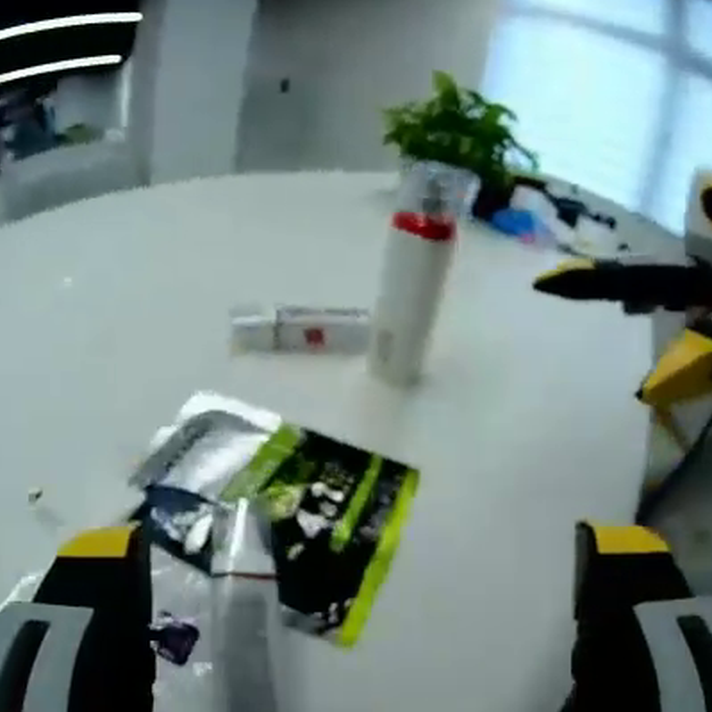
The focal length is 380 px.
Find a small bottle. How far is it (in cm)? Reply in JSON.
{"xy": [423, 234], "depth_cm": 23.0}
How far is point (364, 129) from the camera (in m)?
2.287
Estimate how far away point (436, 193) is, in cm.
22.2
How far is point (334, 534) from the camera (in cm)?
18.4
